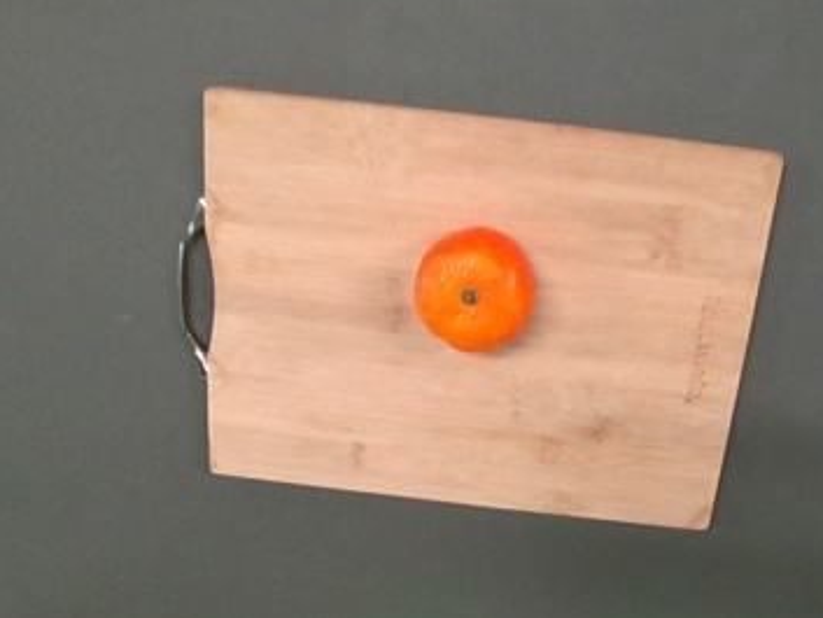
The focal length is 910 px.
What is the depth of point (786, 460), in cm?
58.8
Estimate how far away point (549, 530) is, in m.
0.610
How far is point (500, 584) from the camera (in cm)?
62.6
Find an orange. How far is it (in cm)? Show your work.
Pixel: (476, 281)
Endpoints: (420, 316), (528, 262)
Span in the image = √((528 - 420)² + (316 - 262)²) = 121 px
Real span ≈ 6.7 cm
Depth = focal length · real span / span in the image = 910 · 6.7 / 121 = 50.4 cm
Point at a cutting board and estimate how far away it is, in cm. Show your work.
Pixel: (595, 416)
Endpoints: (215, 280), (748, 342)
Span in the image = √((748 - 215)² + (342 - 280)²) = 537 px
Real span ≈ 32.5 cm
Depth = focal length · real span / span in the image = 910 · 32.5 / 537 = 55.1 cm
